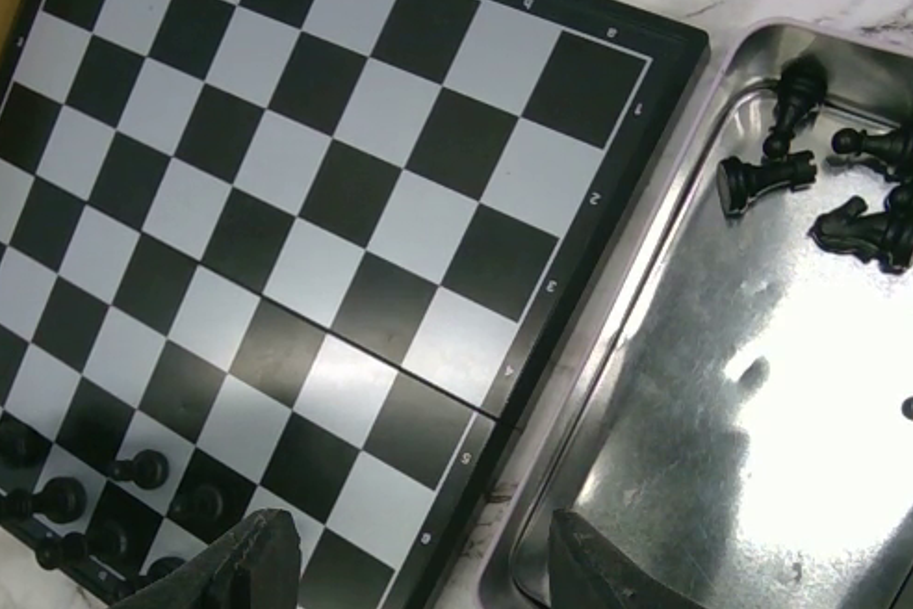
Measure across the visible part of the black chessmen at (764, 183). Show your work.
Actual size ~ 2.9 cm
Opposite edges: (717, 187), (813, 180)
Size in pixels = sqrt((813 - 717)**2 + (187 - 180)**2) = 96 px
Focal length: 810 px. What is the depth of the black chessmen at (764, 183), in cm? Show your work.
Depth = focal length * actual size / size in pixels = 810 * 2.9 / 96 = 24.5 cm
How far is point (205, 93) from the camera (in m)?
0.314
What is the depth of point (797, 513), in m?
0.256
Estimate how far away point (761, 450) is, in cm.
26.0
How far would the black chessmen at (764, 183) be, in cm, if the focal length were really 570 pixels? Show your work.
Depth = focal length * actual size / size in pixels = 570 * 2.9 / 96 = 17.2 cm
